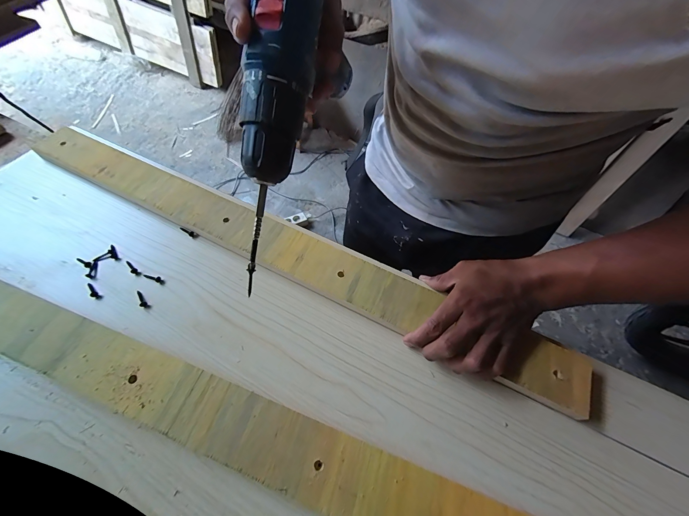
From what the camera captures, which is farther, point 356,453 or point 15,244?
point 15,244

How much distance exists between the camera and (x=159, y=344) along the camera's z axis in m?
0.309

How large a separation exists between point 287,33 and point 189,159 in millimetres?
1645

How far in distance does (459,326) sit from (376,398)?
112mm

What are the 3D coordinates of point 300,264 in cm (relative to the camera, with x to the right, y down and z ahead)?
(-5.4, 0.8, 35.8)

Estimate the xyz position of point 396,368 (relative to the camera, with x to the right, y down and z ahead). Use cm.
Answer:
(5.6, 11.9, 31.6)

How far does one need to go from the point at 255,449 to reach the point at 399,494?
0.423ft

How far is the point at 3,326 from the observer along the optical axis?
308 mm

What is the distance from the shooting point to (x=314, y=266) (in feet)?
1.173

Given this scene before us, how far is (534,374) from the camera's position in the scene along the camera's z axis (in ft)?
0.976

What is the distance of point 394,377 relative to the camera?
311mm

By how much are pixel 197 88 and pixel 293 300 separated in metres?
2.053

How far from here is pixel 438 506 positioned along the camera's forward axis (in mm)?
243

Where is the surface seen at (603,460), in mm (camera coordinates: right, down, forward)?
(251, 196, 284)

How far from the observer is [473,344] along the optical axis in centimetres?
29.0

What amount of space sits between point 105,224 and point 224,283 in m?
0.194

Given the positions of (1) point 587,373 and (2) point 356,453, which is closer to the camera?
(2) point 356,453

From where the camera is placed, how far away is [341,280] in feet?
1.141

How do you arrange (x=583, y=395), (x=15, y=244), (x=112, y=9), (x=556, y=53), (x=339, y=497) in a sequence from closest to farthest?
(x=556, y=53) < (x=339, y=497) < (x=583, y=395) < (x=15, y=244) < (x=112, y=9)

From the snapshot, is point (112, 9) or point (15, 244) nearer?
point (15, 244)

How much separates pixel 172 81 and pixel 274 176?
2258mm

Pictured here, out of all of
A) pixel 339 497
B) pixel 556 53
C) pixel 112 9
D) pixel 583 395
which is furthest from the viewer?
pixel 112 9

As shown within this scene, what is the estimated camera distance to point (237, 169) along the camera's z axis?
1542 millimetres
